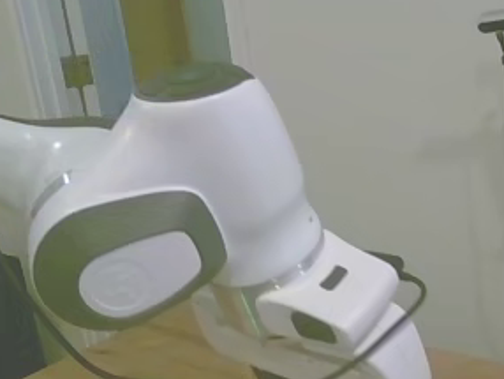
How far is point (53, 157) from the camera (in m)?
0.469
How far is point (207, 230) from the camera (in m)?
0.405
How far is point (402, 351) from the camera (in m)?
0.454
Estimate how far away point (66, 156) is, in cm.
46.0
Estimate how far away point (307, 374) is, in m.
0.520
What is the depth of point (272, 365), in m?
0.546
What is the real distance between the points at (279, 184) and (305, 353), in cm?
14.3
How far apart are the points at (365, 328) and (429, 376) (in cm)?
7.4
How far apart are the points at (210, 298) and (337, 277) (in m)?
0.131
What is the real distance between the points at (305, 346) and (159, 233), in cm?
16.2
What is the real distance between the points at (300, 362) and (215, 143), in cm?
19.6
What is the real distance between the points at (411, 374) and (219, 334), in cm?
17.7
